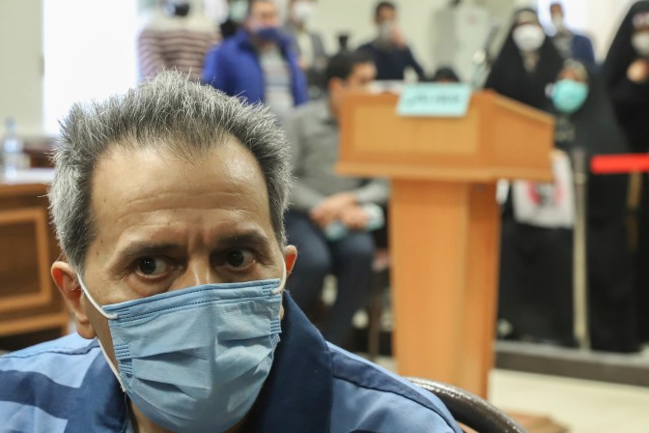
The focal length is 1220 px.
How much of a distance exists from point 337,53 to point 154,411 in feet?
14.3

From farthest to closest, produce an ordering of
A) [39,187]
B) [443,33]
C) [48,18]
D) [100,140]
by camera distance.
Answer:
1. [443,33]
2. [48,18]
3. [39,187]
4. [100,140]

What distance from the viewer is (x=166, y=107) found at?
1259 millimetres

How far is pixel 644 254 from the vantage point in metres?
6.13

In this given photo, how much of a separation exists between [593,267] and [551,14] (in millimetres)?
2245

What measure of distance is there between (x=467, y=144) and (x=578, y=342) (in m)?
2.68

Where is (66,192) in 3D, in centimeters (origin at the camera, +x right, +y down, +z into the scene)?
(-27, -3, 131)

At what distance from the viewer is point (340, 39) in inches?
404

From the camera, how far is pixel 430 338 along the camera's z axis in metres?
3.87

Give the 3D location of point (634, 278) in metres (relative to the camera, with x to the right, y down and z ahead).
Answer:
(1.56, 0.31, 6.12)

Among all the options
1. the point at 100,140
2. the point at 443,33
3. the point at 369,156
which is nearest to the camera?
the point at 100,140

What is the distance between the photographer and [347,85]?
17.7 feet

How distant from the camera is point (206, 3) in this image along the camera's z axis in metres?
10.5

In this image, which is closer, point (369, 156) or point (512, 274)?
point (369, 156)

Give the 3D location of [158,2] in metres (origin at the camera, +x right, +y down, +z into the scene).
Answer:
(-1.32, -1.71, 9.77)

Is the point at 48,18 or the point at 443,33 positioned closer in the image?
the point at 48,18

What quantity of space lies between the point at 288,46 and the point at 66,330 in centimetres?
194

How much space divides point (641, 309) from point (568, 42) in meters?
1.84

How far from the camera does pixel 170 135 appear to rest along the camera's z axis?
1.24 meters

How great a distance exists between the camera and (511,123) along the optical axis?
383cm

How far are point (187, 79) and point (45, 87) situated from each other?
8055 millimetres

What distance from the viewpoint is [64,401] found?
4.61 feet

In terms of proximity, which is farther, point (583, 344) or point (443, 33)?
point (443, 33)
